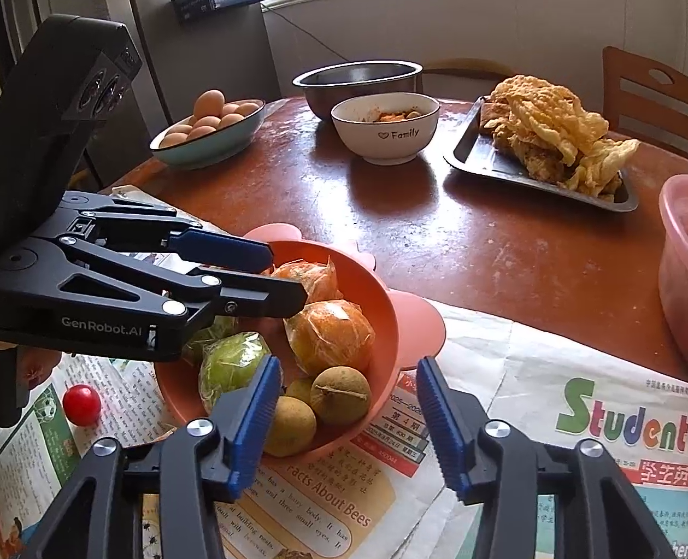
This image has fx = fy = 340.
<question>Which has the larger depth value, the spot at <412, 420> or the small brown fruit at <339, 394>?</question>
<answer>spot at <412, 420></answer>
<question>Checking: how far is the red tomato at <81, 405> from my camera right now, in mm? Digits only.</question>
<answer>158</answer>
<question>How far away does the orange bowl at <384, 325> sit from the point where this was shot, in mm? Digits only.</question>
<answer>173</answer>
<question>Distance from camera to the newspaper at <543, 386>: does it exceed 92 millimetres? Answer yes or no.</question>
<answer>yes</answer>
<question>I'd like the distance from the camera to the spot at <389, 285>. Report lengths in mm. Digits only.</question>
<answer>221</answer>
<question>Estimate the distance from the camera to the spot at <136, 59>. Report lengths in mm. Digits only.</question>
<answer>112</answer>
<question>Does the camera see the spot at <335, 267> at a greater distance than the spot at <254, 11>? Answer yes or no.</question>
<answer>no</answer>
